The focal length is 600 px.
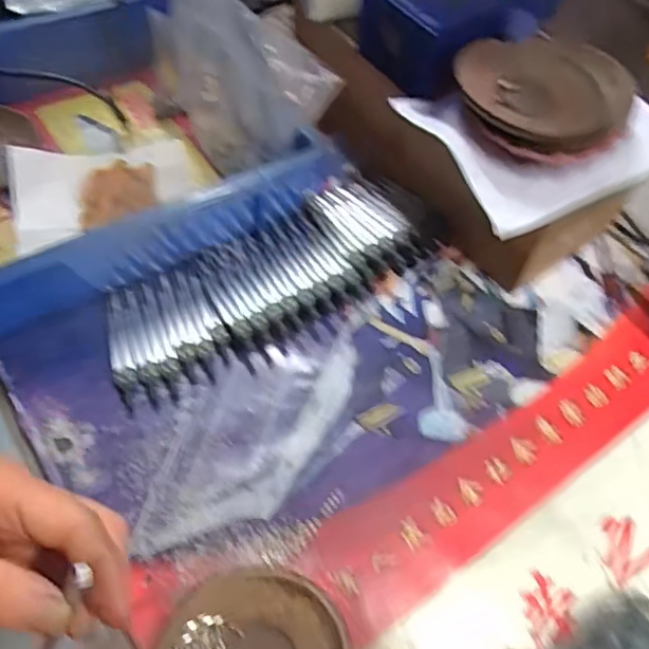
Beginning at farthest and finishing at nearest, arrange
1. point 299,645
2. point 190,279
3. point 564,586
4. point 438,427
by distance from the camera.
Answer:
point 190,279, point 438,427, point 564,586, point 299,645

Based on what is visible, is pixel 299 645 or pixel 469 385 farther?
pixel 469 385

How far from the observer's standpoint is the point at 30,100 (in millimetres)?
571

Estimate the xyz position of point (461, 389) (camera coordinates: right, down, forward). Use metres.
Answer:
(0.109, 0.052, 0.472)

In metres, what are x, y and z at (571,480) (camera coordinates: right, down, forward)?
(0.183, 0.116, 0.434)

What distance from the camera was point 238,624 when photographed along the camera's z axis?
1.194ft

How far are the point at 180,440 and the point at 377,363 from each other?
164 mm

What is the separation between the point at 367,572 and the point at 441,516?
0.066m

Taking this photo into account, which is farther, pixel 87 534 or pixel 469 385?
pixel 469 385

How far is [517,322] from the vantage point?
20.14 inches

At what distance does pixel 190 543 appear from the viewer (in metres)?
0.395

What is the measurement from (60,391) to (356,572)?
251mm

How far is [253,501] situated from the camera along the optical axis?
1.356 feet

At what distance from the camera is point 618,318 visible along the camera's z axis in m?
0.516

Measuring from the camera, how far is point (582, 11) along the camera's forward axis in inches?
64.45

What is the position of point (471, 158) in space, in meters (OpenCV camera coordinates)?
(0.114, -0.128, 0.468)

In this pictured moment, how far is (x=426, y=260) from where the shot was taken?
0.538 m

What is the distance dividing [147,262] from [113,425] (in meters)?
0.137

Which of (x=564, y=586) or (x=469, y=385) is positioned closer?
(x=564, y=586)

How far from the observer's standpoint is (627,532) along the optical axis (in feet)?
1.360

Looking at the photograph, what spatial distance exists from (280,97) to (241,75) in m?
0.039

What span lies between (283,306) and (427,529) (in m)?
0.201

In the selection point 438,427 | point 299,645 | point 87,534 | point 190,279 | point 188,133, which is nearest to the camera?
point 87,534
